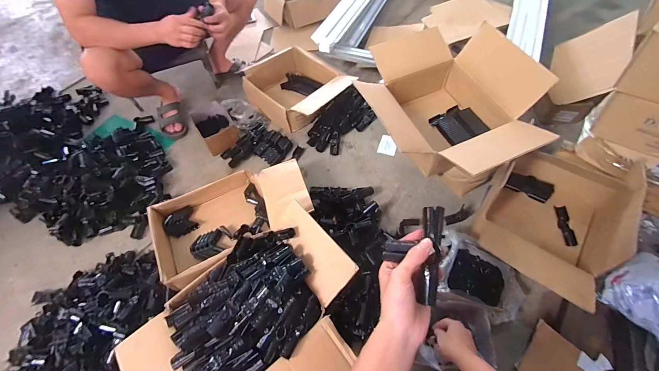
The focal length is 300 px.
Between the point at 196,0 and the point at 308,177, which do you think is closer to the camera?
the point at 308,177

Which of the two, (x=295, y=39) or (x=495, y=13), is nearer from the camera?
(x=495, y=13)

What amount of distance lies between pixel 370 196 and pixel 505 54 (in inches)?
22.79

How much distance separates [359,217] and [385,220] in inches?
5.01

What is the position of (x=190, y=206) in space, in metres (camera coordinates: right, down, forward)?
(-0.464, 0.069, 0.991)

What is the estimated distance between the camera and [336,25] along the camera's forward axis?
129.6 centimetres

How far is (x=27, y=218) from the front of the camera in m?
1.10

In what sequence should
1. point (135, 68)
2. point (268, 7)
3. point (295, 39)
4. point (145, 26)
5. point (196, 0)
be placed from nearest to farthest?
point (145, 26) → point (135, 68) → point (196, 0) → point (295, 39) → point (268, 7)

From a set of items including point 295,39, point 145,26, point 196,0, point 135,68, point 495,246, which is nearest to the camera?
point 495,246

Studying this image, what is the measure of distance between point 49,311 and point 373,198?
1038 millimetres

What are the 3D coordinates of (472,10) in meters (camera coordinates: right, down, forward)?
(0.650, -0.794, 1.352)

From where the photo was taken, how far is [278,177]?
961 millimetres

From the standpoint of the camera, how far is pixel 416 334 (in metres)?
0.37

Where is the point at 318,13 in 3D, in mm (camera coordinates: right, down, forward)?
(-58, -937, 1620)

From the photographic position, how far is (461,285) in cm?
83.5

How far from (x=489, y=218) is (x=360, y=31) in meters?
1.04

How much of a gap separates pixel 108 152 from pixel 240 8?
760mm

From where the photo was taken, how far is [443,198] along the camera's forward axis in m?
1.00

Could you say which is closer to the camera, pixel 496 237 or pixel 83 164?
pixel 496 237

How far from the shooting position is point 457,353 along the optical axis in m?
0.60

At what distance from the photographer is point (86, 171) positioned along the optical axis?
1053mm

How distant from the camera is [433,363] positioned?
0.68 meters

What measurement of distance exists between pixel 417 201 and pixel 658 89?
613 mm
